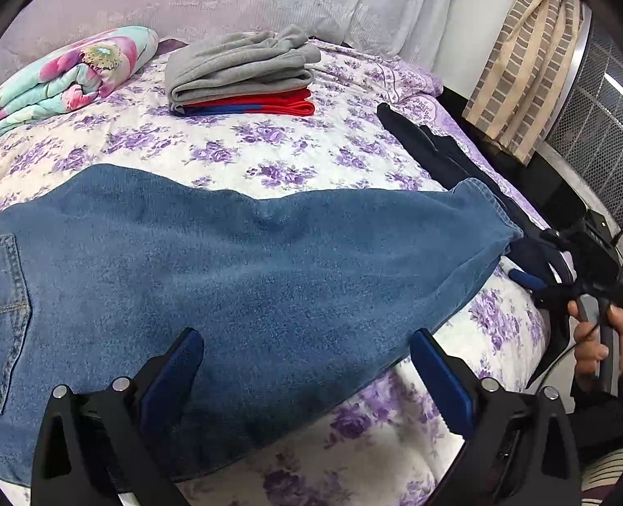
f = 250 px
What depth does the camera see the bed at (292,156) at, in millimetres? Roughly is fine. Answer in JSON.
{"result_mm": 260}
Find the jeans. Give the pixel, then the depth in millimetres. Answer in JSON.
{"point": [234, 271], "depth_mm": 120}
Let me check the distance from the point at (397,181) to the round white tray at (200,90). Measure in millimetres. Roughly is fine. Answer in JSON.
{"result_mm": null}
